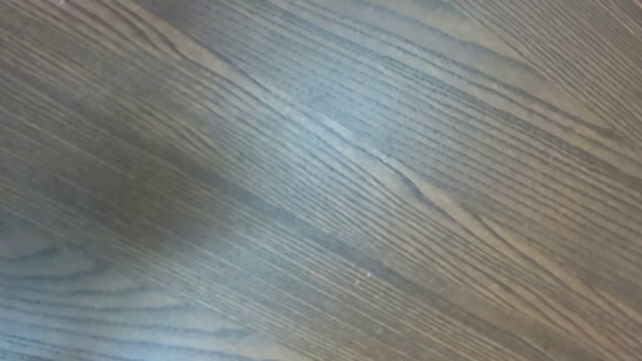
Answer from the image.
**Is the spot at pixel <198, 199> nearer than 700 mm to the camera or not? Answer yes or no.**
yes

**I'd like the distance from the camera to the spot at pixel <288, 206>. (Unit: millimetres) Reply in plain English.**
In this image, the depth of the spot at pixel <288, 206> is roughly 379 mm.

**Camera-wise, the spot at pixel <56, 138> or the spot at pixel <469, 262>, which is closer? Reply in plain English.**
Between the spot at pixel <56, 138> and the spot at pixel <469, 262>, the one more in the foreground is the spot at pixel <56, 138>.

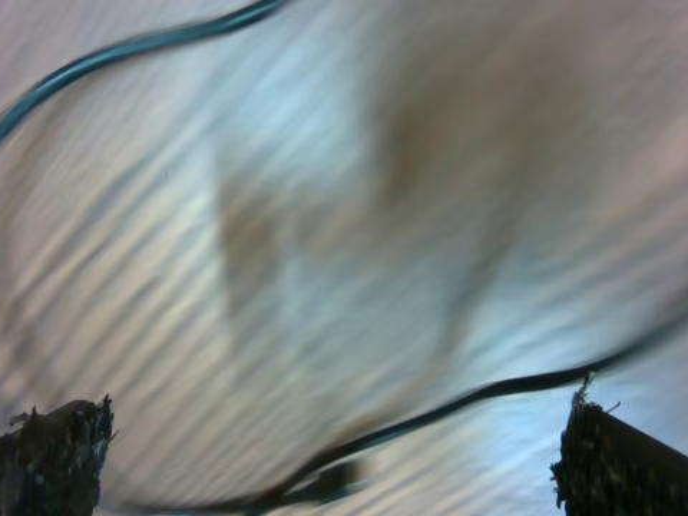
**Is the spot at pixel <622, 384> nearer than 400 mm to the camera or not? Answer yes or no.**
yes

**I'd like the distance from the camera to the spot at pixel <592, 194>. (Unit: millimetres) Reply in plain English.**
In this image, the depth of the spot at pixel <592, 194> is roughly 148 mm.

**Camera-wise, the spot at pixel <639, 128> or the spot at pixel <205, 402>, which is closer? Reply in plain English.**
Between the spot at pixel <639, 128> and the spot at pixel <205, 402>, the one more in the foreground is the spot at pixel <639, 128>.

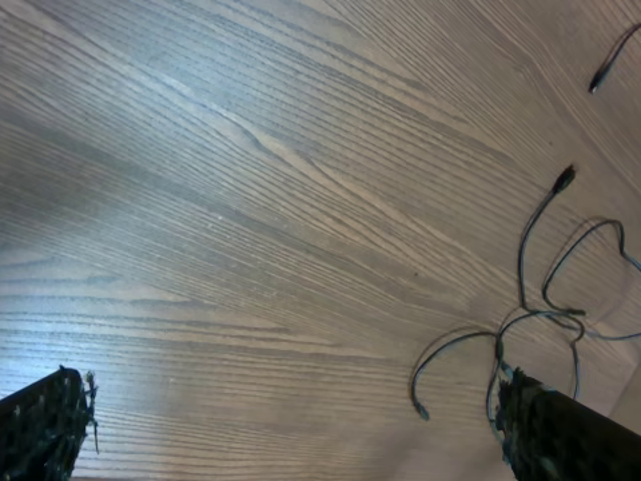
**Is the spot at pixel <517, 282> nearer than 390 mm to the camera or not? Answer yes or no.**
no

**I'd like the distance from the camera to the spot at pixel <436, 392>. (Unit: millimetres) Reply in plain English.**
In this image, the depth of the spot at pixel <436, 392> is roughly 594 mm.

**Camera-wise, the spot at pixel <484, 313> or the spot at pixel <207, 449>, which is closer? Reply in plain English.**
Between the spot at pixel <484, 313> and the spot at pixel <207, 449>, the one more in the foreground is the spot at pixel <207, 449>.

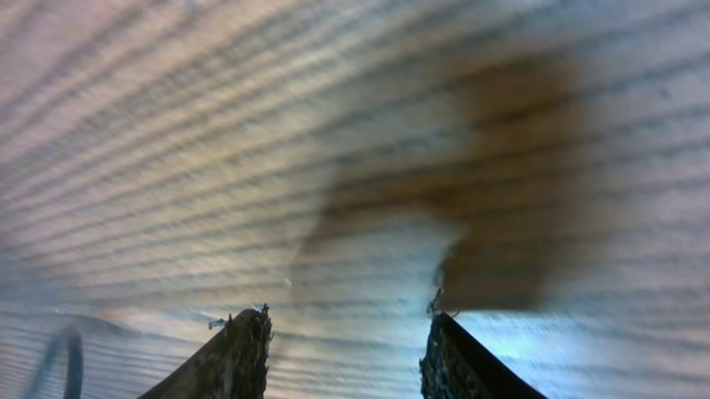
**Is the spot at pixel <439, 255> nearer than 46 mm to the camera or not? Answer yes or no.**
no

**I'd like the distance from the camera to the spot at pixel <49, 152>. (Unit: millimetres) Reply in plain English.**
In this image, the depth of the spot at pixel <49, 152> is roughly 141 mm.

**Camera-wise, the spot at pixel <232, 103> or the spot at pixel <209, 303>, which is closer? Reply in plain English.**
Between the spot at pixel <232, 103> and the spot at pixel <209, 303>, the one more in the foreground is the spot at pixel <232, 103>.

